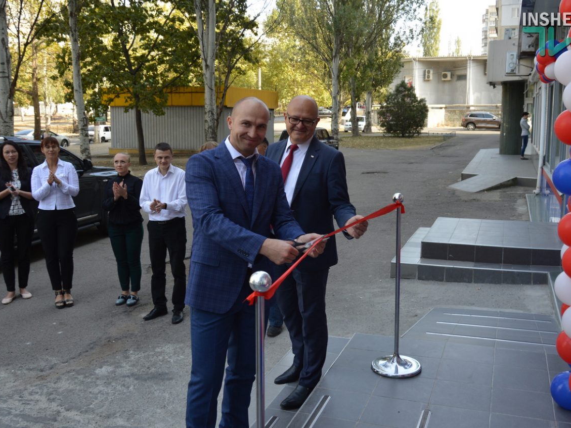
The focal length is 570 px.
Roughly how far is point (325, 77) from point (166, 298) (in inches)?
1491

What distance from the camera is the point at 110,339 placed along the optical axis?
19.0ft

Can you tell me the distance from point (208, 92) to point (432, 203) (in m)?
9.79

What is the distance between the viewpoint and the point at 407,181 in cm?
1910

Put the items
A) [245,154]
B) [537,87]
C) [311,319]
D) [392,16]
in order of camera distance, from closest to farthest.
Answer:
[245,154] < [311,319] < [537,87] < [392,16]

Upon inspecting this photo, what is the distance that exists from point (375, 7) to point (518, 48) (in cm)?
2307

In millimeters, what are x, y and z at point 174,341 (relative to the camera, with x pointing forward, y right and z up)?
(5703, -1106, -1267)

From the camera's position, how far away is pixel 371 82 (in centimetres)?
4079

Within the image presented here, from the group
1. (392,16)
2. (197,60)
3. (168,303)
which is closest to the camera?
(168,303)

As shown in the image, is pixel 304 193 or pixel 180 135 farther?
pixel 180 135

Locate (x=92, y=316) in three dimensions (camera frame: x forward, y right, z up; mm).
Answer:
(6526, -2191, -1167)

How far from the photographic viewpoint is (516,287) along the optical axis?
277 inches

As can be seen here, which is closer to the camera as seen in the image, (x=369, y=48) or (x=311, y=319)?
(x=311, y=319)

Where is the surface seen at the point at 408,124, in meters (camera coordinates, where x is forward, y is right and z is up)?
(42.25, 9.10, 6.60)

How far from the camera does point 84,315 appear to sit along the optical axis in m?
6.59

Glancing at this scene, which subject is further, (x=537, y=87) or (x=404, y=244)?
(x=537, y=87)

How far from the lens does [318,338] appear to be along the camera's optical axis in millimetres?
4038

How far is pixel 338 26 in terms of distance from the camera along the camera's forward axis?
3399cm

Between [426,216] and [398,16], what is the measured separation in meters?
29.8

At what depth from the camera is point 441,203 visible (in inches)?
555

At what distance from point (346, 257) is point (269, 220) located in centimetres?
587

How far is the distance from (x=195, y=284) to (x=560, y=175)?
2.39m

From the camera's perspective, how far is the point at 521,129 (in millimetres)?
23439
